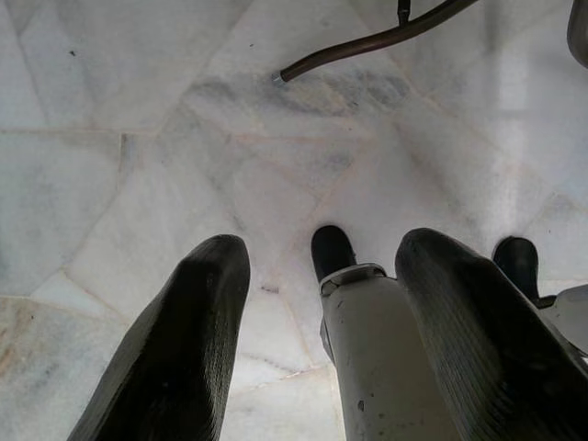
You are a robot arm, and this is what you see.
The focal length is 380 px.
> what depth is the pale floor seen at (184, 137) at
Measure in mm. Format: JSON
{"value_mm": 679}
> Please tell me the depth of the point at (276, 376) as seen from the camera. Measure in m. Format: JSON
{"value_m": 0.658}
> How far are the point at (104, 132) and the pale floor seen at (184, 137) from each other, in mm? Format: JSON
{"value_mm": 155}
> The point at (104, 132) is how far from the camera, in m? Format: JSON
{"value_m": 0.691}
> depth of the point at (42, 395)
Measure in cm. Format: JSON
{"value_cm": 68.9}
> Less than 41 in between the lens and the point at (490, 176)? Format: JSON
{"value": true}
